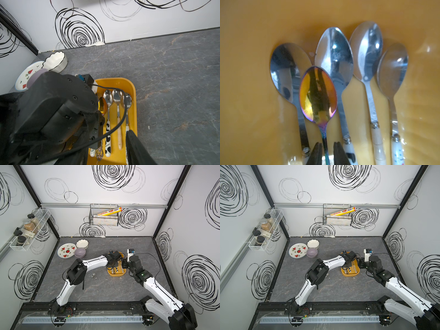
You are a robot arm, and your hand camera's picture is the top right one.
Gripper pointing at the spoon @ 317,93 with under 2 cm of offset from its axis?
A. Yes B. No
B.

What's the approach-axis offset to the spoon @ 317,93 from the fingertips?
1.1 cm.

